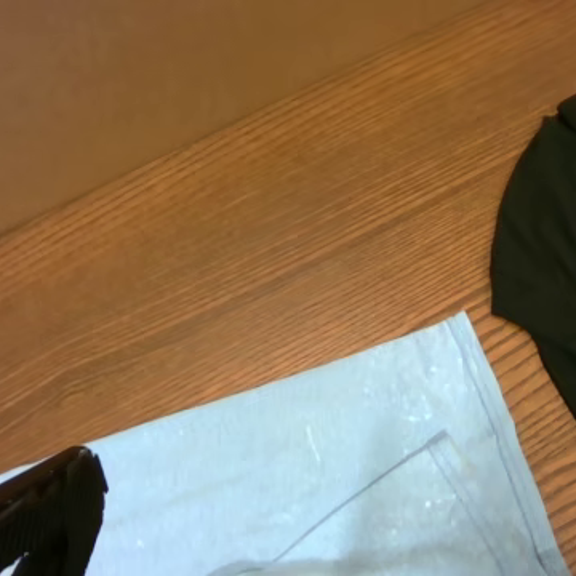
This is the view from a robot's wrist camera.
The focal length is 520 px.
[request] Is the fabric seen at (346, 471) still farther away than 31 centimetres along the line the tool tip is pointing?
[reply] no
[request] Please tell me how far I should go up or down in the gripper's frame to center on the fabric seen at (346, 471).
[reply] down by 17.7 centimetres
